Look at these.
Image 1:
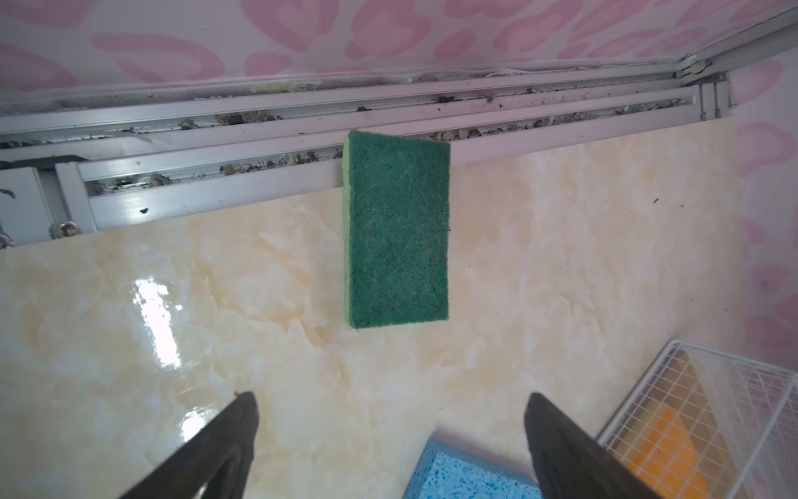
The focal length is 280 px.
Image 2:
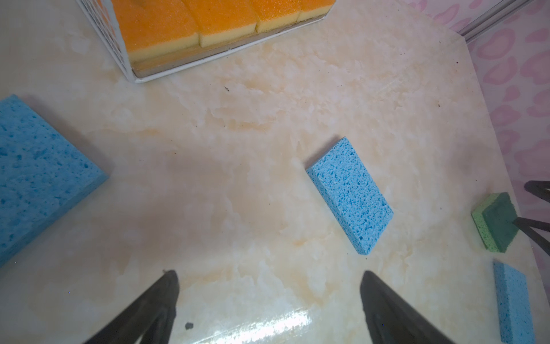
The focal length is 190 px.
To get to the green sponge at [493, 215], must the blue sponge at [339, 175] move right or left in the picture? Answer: right
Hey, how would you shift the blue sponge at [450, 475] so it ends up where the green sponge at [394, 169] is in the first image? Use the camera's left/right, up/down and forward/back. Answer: left 4.2 cm, up 20.5 cm, back 2.7 cm
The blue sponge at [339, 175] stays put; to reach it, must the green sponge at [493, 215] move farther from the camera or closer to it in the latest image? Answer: closer
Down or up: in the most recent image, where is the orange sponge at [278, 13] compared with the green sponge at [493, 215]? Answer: up
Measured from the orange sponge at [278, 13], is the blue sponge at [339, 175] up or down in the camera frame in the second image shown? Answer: down
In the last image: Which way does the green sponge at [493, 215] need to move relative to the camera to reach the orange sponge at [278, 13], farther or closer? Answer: closer
